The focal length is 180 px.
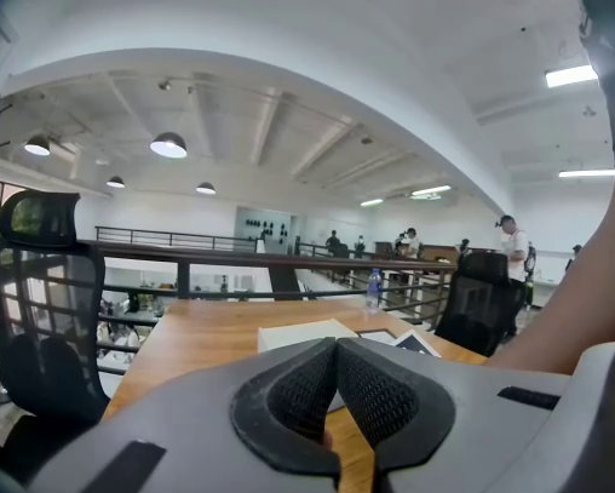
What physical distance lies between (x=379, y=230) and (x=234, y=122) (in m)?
5.232

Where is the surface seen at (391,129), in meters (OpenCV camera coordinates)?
(0.722, -1.063, 1.357)

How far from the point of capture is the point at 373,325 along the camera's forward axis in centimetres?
74.6

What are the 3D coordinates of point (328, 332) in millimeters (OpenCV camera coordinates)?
(60, 261, 518)

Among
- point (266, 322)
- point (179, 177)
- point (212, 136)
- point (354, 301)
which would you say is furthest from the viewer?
point (179, 177)

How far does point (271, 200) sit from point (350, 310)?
5555 mm

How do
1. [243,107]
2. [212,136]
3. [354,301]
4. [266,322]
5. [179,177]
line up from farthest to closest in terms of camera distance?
[179,177], [212,136], [243,107], [354,301], [266,322]

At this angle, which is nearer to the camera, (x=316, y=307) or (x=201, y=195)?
(x=316, y=307)

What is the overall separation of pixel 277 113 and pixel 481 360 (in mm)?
4723

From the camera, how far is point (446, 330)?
3.091ft

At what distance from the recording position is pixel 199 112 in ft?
10.314

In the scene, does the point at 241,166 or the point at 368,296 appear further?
the point at 241,166

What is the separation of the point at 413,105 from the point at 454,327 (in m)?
2.035

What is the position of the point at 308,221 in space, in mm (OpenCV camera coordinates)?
(15, -901, 6425)

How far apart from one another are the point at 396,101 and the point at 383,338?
1.895m

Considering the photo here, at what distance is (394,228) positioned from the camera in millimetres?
5516

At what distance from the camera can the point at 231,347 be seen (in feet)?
1.656

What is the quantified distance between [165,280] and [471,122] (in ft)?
27.853

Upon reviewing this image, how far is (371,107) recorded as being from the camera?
117.2cm

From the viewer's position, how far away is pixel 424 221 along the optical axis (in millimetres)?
5041

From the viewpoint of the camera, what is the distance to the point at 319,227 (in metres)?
6.421

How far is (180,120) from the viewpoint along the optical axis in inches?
137.56

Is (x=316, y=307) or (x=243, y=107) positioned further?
(x=243, y=107)
